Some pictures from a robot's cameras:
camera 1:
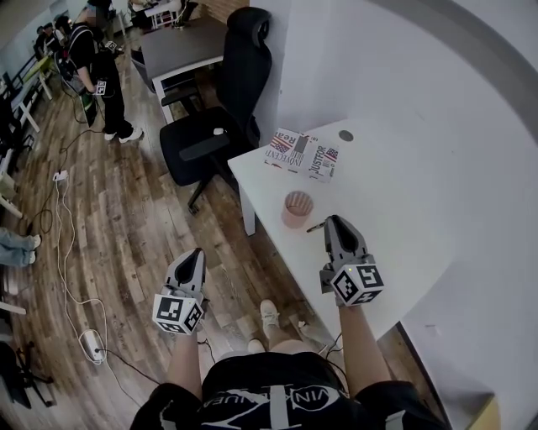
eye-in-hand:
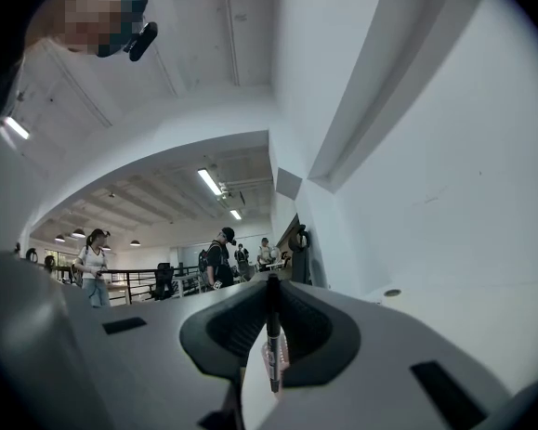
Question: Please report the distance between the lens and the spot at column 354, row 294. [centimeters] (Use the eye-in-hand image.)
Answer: 73 centimetres.

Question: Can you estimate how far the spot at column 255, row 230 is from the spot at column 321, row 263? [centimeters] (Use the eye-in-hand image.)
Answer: 409 centimetres.

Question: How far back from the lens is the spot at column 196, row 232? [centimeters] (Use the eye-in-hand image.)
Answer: 484 centimetres.

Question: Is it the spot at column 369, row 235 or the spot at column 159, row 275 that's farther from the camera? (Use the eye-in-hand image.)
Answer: The spot at column 159, row 275.

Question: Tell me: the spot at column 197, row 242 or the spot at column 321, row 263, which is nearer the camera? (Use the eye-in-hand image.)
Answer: The spot at column 321, row 263.

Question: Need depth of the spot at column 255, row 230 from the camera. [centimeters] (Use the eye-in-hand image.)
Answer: 485 centimetres.

